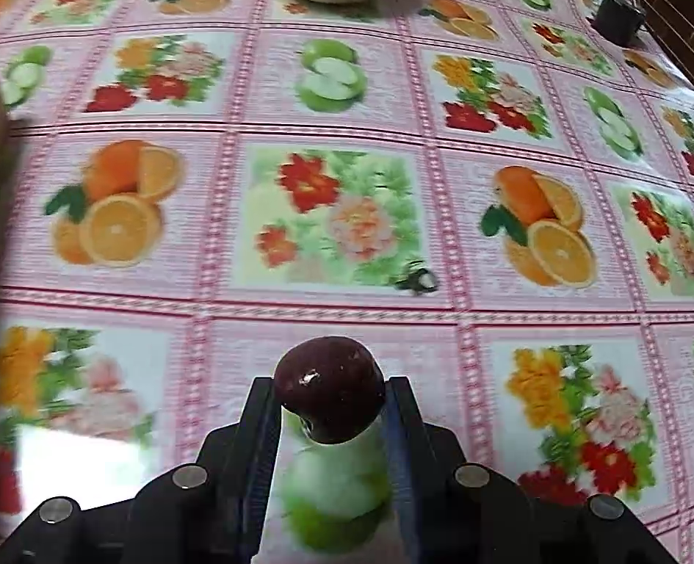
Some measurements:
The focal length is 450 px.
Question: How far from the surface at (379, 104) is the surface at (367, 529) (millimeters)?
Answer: ~249 mm

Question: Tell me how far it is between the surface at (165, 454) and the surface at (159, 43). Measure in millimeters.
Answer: ~291 mm

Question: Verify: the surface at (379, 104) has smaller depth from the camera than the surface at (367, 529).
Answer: no

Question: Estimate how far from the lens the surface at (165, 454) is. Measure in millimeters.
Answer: ~163 mm

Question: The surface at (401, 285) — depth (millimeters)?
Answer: ~219 mm

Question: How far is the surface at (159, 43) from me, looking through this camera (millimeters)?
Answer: ~291 mm

